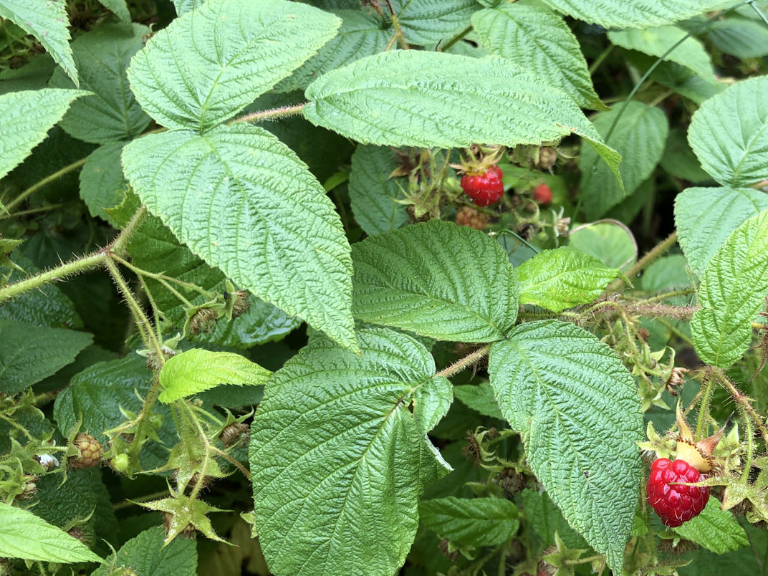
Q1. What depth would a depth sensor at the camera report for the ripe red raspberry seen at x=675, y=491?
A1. 0.226 m.

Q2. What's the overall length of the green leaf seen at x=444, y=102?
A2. 0.091 m.

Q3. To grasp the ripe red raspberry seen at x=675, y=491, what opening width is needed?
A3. 0.015 m.

